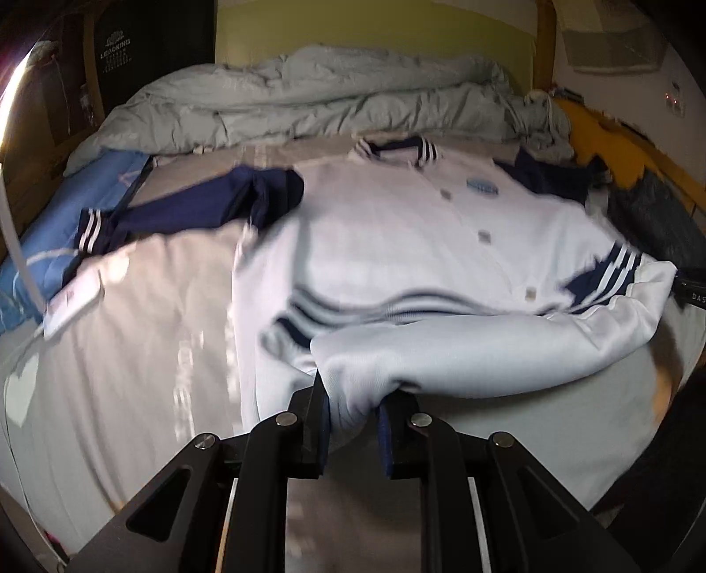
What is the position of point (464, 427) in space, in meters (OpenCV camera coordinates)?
(0.078, 0.092, 0.164)

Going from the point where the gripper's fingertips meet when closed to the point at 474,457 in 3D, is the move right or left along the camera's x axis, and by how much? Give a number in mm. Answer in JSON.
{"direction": "right", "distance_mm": 36}

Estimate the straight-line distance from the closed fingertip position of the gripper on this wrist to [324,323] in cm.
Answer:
8.8

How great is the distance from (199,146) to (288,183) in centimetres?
46.8

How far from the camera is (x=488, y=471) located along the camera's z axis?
58mm

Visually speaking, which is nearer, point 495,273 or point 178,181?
point 495,273

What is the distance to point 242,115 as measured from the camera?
21.98 inches

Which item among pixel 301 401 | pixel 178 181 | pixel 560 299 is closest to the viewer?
pixel 301 401

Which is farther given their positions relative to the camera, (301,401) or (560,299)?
(560,299)

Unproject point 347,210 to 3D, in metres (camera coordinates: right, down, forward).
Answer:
(-0.008, -0.119, 0.361)

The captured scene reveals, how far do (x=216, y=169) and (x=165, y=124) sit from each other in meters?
0.294

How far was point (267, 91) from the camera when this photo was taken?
517 millimetres

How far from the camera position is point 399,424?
3.08 inches

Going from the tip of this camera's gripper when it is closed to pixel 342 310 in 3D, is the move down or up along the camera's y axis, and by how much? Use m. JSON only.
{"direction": "up", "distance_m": 0.024}

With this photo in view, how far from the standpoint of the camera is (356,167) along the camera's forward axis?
0.479 m

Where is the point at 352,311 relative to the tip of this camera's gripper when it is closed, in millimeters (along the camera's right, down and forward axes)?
(0, -22, 101)

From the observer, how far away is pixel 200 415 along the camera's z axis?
0.552 ft

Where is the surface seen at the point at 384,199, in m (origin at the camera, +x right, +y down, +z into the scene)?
(0.049, -0.149, 0.392)

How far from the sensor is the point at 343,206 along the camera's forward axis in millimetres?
373

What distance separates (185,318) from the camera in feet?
0.764

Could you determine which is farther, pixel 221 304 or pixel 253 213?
pixel 253 213

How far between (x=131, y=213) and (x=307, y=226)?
39.2 cm

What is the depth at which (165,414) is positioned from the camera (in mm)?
164

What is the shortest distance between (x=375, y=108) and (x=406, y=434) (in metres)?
0.762

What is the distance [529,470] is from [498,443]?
0.014 metres

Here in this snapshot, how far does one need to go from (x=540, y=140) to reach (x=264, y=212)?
1052 millimetres

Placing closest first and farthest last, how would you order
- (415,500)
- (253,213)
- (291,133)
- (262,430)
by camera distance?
(262,430) < (415,500) < (253,213) < (291,133)
